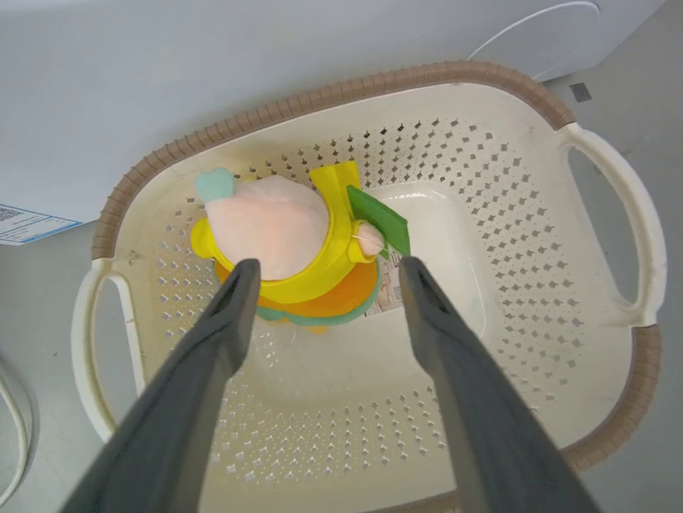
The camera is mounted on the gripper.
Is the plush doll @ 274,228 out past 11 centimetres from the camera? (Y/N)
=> Y
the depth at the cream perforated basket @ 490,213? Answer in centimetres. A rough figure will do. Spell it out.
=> twenty-nine centimetres
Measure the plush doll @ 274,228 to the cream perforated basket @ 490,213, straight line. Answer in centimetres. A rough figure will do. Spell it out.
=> nineteen centimetres
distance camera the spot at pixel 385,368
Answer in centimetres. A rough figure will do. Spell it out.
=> thirty-three centimetres
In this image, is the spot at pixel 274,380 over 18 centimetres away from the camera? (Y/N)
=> Y
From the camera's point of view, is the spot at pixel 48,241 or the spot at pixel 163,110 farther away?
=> the spot at pixel 48,241
